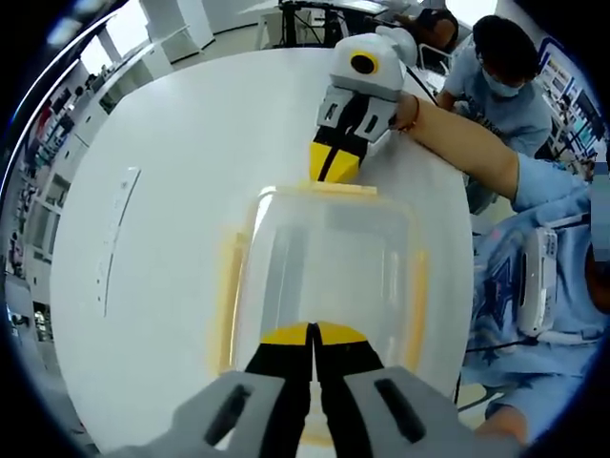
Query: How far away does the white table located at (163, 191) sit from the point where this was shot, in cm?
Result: 25.5cm
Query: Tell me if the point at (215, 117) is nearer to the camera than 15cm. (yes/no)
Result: no
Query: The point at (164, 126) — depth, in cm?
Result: 31.4cm
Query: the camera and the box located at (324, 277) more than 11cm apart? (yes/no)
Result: yes
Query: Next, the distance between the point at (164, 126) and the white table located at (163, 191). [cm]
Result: 19.6cm
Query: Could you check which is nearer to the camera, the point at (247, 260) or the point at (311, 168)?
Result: the point at (311, 168)
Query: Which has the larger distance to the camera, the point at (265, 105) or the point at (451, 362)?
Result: the point at (265, 105)
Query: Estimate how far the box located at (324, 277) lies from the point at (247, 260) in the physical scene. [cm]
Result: 8.7cm
